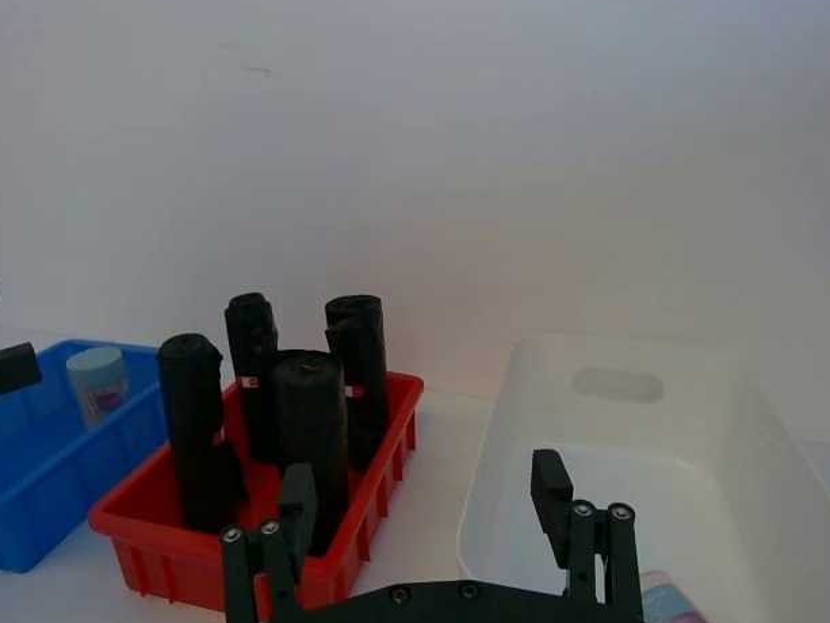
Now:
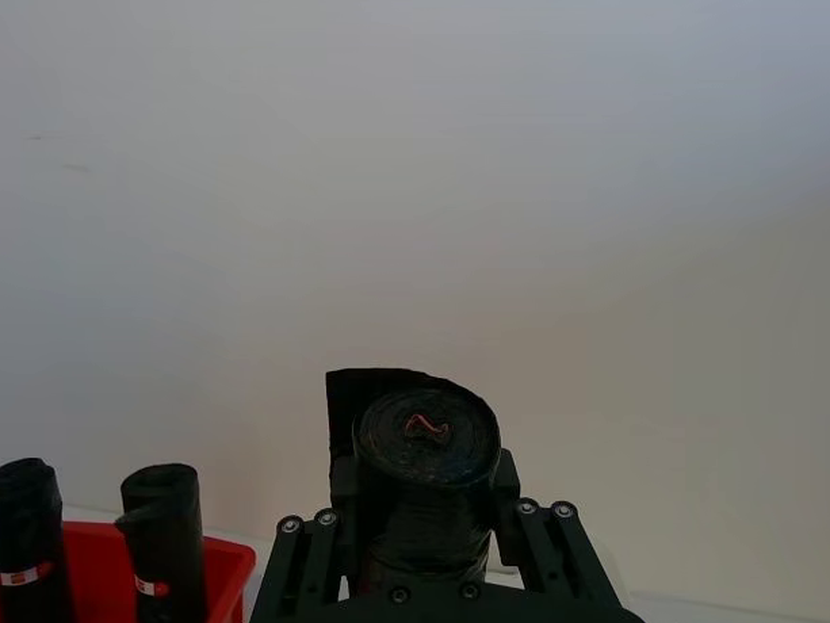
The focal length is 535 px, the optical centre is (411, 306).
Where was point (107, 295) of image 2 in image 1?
[286, 181]
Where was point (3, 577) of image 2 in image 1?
[243, 380]
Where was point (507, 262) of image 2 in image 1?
[643, 114]
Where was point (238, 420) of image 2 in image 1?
[397, 284]
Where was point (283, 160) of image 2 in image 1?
[432, 40]
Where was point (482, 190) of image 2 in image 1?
[619, 45]
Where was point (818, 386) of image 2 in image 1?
out of view
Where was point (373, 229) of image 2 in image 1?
[514, 96]
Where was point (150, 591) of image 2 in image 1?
[350, 393]
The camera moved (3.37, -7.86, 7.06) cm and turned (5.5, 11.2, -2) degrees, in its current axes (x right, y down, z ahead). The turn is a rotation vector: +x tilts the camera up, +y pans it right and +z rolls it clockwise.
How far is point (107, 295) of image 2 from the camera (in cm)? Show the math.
Same point in image 1: (286, 181)
Lens distortion: small
With the camera's turn undone = (286, 181) rotated by (-5.5, -11.2, 2) degrees = (176, 221)
Parallax in y = 221 - 295 = -74 px
Pixels from centre = 221 - 306 = -85 px
Depth = (focal length × move down - pixels from centre × move ahead) / parallax = (535 × (-7.86) - (-85) × 7.06) / (-74) = (-4205.1 - (-600.1)) / (-74) = -3605 / (-74) = 48.7 cm
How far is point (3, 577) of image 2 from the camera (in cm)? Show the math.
Same point in image 1: (243, 380)
Lens distortion: small
With the camera's turn undone = (243, 380) rotated by (-5.5, -11.2, 2) degrees = (110, 434)
Parallax in y = 434 - 577 = -143 px
Pixels from centre = 434 - 306 = 128 px
Depth = (focal length × move down - pixels from centre × move ahead) / parallax = (535 × (-7.86) - 128 × 7.06) / (-143) = (-4205.1 - 903.68) / (-143) = -5108.78 / (-143) = 35.7 cm
